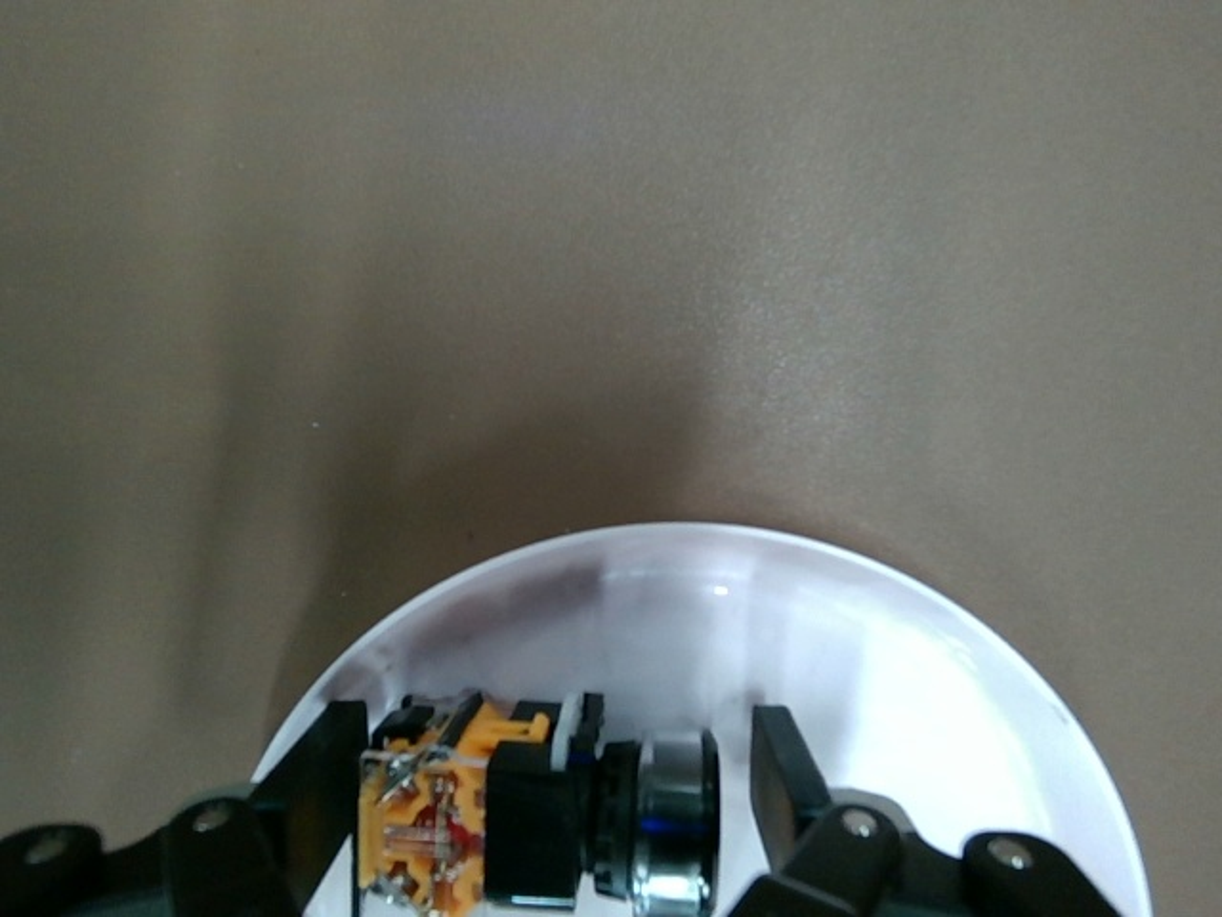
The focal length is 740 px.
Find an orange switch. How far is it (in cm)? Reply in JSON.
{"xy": [501, 822], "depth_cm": 12.9}
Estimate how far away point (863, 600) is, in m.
0.146
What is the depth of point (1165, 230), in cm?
14.9
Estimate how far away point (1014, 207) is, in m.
0.148
